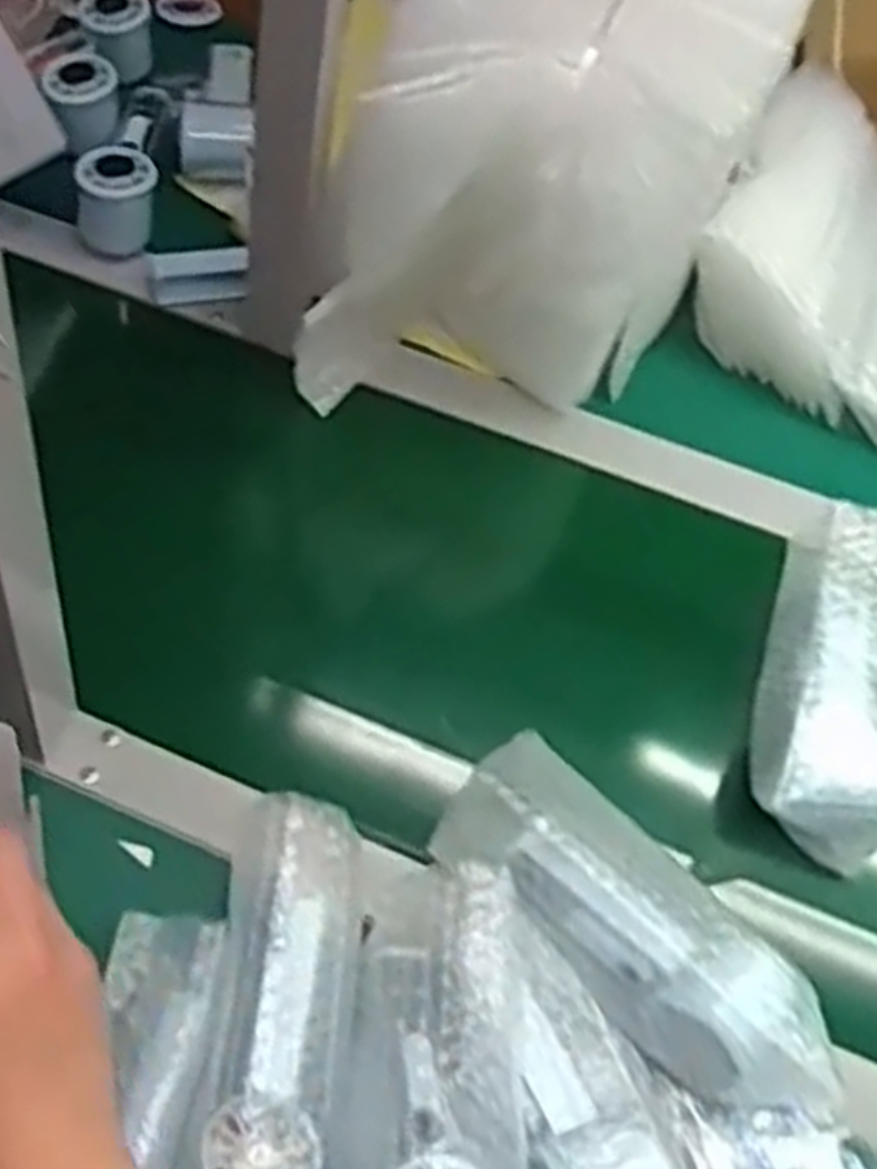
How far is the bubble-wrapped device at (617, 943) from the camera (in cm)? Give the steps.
Opposite edges: (464, 782), (838, 1115)
Physical size ≈ 24.9 cm
Size in the image = √((838 − 464)² + (1115 − 782)²) = 501 px
Focal length ≈ 1220 px
Distance = focal length × physical size ÷ size in the image = 1220 × 24.9 ÷ 501 = 60.6 cm
